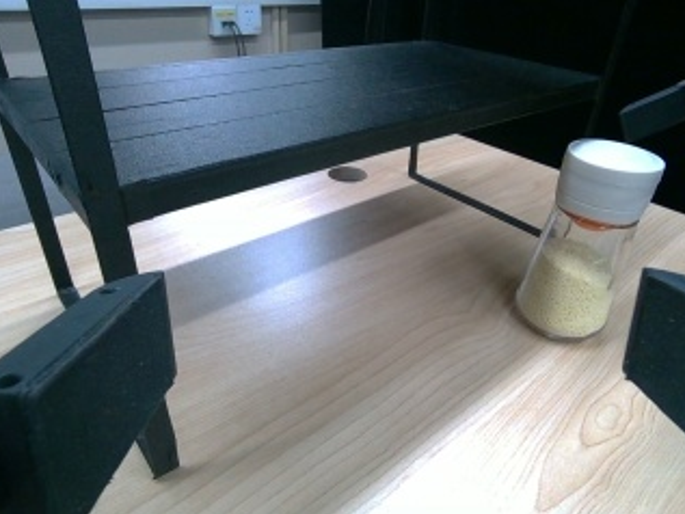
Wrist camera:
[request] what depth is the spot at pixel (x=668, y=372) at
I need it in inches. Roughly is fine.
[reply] 3
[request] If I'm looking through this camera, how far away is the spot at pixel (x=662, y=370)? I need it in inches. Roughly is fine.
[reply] 3
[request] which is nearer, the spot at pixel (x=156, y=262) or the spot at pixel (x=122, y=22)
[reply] spot at pixel (x=156, y=262)
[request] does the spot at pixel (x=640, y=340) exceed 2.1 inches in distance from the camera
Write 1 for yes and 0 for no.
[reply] 1
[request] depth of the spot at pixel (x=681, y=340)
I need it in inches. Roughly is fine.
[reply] 3
